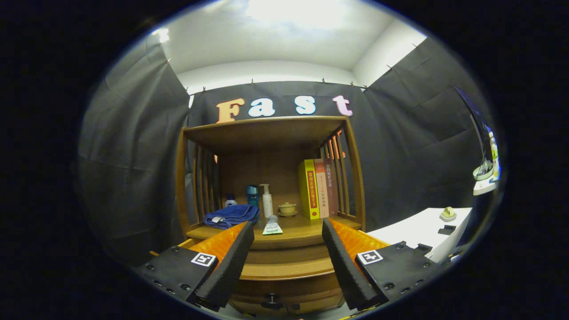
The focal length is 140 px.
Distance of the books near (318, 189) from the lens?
~54.9 centimetres

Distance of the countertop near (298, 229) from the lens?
~43.1 centimetres

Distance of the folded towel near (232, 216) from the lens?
~49.3 centimetres

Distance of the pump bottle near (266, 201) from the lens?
~67.6 centimetres

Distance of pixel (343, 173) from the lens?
~52.9 centimetres

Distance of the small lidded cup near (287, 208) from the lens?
~64.3 centimetres

